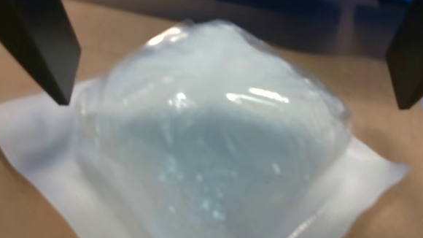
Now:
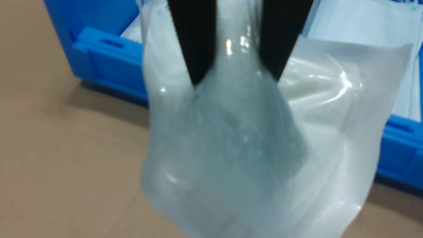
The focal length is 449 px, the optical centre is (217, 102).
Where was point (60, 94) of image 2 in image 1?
out of view
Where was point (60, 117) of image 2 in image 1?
out of view
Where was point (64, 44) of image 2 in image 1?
out of view
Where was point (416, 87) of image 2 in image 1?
out of view
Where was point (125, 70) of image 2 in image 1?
out of view
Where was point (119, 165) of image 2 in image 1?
hidden
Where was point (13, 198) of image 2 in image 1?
out of view
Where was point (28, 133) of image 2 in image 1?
out of view
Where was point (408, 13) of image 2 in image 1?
out of view
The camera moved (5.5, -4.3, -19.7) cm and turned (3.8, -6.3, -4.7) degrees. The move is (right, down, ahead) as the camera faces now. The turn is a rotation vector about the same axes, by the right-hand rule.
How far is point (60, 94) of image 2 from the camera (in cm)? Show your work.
Match in image 1: out of view, so can't triangulate
Estimated depth ≈ 39.2 cm
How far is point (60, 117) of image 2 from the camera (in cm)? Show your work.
Match in image 1: out of view, so can't triangulate
Estimated depth ≈ 37.1 cm
